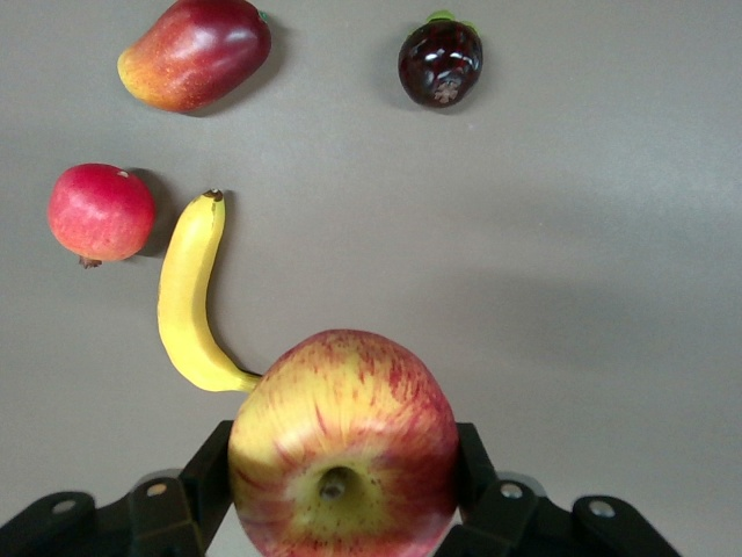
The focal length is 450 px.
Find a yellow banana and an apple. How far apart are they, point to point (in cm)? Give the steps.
Yellow banana: at (187, 295), depth ≈ 38.8 cm
Apple: at (343, 447), depth ≈ 11.7 cm
Gap across the image ≈ 15.8 cm
Depth gap = 38.8 - 11.7 = 27.1 cm
Straight-line distance = √(gap across the image² + depth gap²) = √(15.8² + 27.1²) = 31.4 cm
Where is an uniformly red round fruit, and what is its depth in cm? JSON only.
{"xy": [100, 212], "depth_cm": 34.2}
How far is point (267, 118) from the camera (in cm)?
37.8
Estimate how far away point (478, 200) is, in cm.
38.0
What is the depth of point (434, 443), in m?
0.12
